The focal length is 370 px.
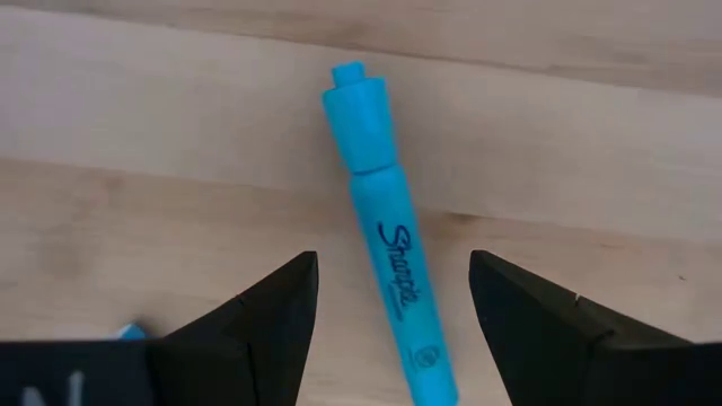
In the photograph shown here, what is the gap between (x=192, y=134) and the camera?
12.4cm

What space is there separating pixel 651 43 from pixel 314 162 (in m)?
0.111

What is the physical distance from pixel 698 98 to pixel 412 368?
0.420 ft

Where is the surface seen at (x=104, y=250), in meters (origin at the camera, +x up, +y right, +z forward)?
(-0.018, -0.102, 0.143)

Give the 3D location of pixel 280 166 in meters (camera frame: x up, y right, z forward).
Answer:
(0.014, -0.029, 0.127)

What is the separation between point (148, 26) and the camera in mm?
111

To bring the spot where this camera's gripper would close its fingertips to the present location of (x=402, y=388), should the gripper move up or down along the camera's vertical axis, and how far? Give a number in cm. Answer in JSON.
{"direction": "down", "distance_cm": 6.6}

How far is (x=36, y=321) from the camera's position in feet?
0.517

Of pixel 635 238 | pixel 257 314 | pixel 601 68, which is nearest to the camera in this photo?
pixel 257 314

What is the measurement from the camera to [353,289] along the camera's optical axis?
0.147 m

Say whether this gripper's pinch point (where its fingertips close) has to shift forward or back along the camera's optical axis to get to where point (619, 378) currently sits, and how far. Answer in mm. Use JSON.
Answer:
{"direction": "back", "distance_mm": 56}

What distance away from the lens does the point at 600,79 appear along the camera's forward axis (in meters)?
0.114

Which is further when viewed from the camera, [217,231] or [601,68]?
[217,231]

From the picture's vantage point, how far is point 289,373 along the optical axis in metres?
0.078

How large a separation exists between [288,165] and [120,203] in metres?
0.066

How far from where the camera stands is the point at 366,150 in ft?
0.341

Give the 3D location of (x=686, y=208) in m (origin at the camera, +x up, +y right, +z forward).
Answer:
(-0.001, 0.116, 0.130)

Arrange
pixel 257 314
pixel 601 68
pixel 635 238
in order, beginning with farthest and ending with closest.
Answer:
pixel 635 238
pixel 601 68
pixel 257 314

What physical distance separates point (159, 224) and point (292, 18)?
89 millimetres

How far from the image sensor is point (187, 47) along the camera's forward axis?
0.370ft

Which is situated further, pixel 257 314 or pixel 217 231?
pixel 217 231

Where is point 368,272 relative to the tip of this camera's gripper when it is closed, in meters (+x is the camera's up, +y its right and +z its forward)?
(-0.007, -0.008, 0.034)

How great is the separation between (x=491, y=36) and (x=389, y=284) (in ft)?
0.271

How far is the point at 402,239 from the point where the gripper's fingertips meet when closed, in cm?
0.9

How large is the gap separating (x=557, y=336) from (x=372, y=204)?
0.059 meters

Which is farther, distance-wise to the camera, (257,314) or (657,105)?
(657,105)

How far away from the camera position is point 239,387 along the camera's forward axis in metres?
0.054
